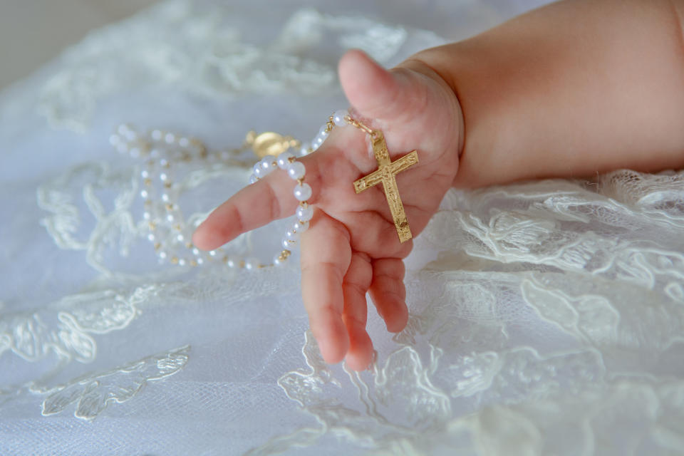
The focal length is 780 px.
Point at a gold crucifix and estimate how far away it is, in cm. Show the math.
Location: (388, 181)
Opposite edges: (377, 131), (402, 241)
Apparent span = √((402 - 377)² + (241 - 131)²) = 113 px
Physical span ≈ 3.1 cm
Distance = focal length · physical span / apparent span = 780 · 3.1 / 113 = 21.4 cm
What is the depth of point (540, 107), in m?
0.249
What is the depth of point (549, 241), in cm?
20.3
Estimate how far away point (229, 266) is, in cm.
24.7
